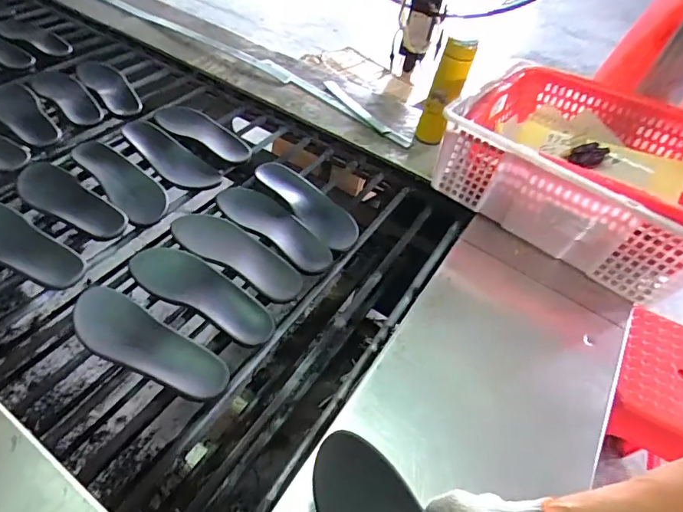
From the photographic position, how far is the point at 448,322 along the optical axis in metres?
0.727

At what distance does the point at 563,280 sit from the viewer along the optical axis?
2.653ft

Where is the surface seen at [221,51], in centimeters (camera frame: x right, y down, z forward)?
(-32.3, -54.5, 115.4)

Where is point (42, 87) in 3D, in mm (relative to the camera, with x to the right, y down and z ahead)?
(-690, -388, 960)

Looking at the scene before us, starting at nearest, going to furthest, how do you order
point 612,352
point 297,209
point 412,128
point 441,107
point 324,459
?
1. point 324,459
2. point 612,352
3. point 297,209
4. point 441,107
5. point 412,128

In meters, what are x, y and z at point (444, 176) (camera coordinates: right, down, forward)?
(0.195, -0.152, 0.870)

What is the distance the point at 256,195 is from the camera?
0.831 metres

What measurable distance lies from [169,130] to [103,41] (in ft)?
1.688

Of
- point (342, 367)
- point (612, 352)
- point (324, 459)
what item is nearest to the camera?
point (324, 459)

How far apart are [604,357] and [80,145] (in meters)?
1.006

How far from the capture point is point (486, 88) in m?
0.868

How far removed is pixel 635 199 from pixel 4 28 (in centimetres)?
149.2

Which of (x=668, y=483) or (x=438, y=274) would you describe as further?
(x=438, y=274)

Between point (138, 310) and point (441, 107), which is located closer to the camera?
point (138, 310)

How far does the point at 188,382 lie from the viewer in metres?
0.565

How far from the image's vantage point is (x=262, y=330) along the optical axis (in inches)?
25.06

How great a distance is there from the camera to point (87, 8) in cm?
119.7

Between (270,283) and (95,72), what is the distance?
0.767 m

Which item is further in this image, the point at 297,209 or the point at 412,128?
the point at 412,128

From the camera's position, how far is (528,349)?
0.722 metres

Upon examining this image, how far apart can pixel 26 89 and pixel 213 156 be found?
0.487 meters

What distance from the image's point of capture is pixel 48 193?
0.754 meters

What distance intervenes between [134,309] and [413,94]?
3.238ft
